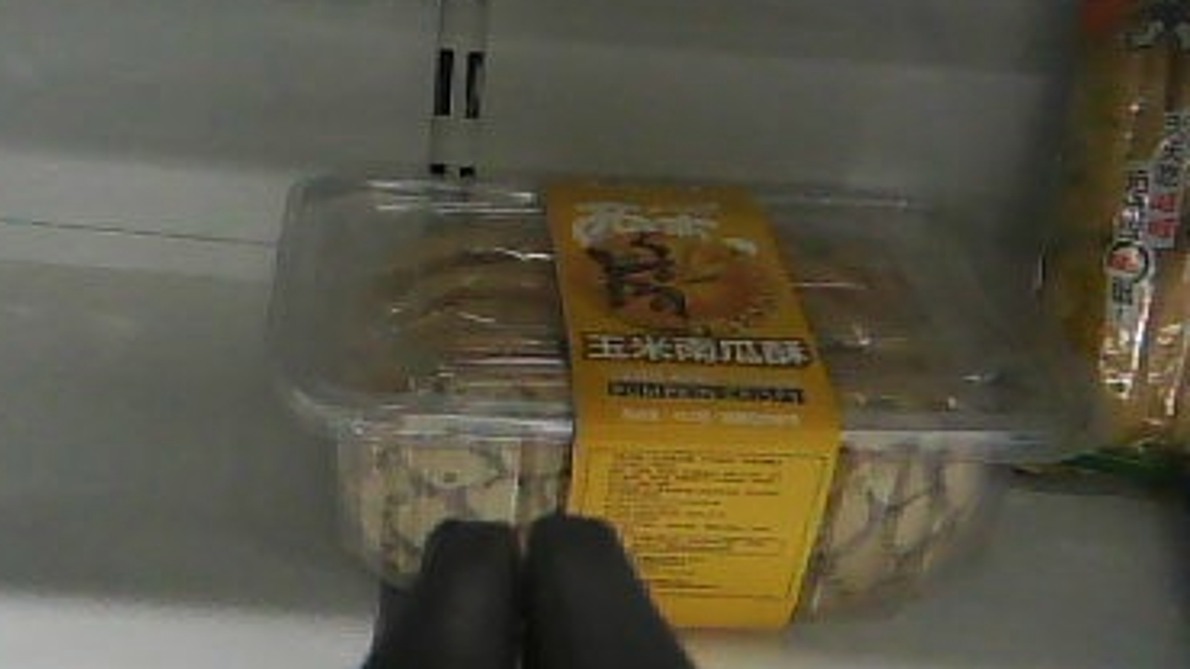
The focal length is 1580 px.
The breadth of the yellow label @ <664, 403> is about seven centimetres.
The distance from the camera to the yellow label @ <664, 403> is forty-four centimetres.
